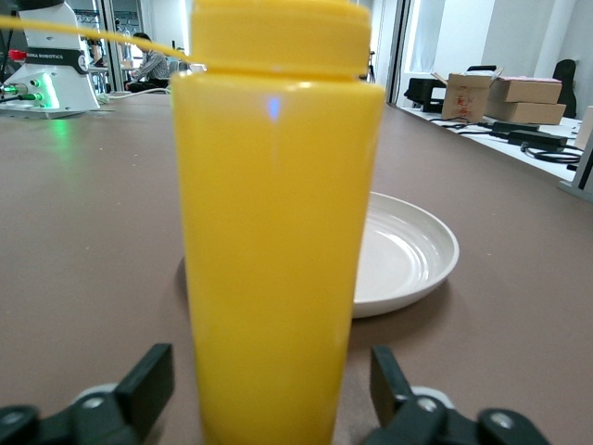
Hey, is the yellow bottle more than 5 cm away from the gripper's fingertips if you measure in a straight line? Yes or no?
yes
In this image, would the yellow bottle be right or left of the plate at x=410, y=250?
left
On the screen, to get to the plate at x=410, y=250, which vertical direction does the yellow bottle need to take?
down
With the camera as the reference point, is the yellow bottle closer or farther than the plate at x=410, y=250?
closer
